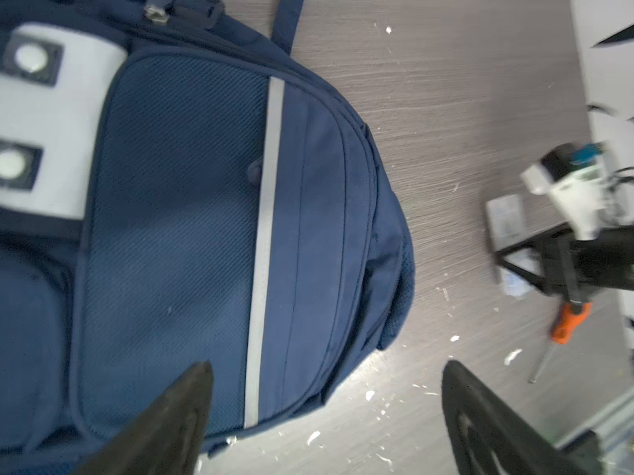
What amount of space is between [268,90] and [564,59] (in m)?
0.565

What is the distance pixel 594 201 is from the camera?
25.0 cm

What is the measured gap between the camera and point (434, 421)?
34.4 centimetres

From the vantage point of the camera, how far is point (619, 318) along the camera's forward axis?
46.6cm

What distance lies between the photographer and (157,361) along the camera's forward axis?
0.558 ft

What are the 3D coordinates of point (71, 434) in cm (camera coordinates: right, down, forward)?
(-15.8, 11.8, 17.6)

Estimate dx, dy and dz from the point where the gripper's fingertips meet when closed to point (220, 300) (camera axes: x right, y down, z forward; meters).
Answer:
(-0.064, -0.010, 0.081)

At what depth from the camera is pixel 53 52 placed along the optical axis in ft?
0.530

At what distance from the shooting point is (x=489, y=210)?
1.243ft

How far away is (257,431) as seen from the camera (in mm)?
199

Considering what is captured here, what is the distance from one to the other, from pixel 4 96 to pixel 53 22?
0.169 ft

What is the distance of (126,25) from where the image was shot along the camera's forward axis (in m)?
0.178

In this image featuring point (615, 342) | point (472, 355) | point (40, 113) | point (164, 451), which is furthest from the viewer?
point (615, 342)

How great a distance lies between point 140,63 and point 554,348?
1.963 ft

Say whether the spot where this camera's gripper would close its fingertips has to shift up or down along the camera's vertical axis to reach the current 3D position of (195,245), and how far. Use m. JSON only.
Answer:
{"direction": "up", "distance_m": 0.044}

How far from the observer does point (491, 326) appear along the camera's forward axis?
14.79 inches

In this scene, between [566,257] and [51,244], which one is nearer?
[51,244]

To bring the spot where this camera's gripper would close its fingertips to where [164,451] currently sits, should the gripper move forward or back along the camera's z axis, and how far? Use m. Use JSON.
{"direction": "back", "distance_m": 0.022}

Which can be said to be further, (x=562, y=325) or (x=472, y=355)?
(x=562, y=325)

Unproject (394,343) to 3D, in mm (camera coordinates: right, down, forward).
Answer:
(96, 121, 328)

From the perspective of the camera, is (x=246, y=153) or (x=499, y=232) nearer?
(x=246, y=153)

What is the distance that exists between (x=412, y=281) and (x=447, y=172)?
0.601 feet

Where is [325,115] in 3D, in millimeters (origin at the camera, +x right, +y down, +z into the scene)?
(6, -85, 196)

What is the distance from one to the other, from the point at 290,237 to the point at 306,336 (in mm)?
69

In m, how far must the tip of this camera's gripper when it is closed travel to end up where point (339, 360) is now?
0.141

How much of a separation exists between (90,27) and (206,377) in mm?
214

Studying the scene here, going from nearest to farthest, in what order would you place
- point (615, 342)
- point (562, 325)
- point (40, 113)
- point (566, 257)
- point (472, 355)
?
point (40, 113), point (566, 257), point (472, 355), point (562, 325), point (615, 342)
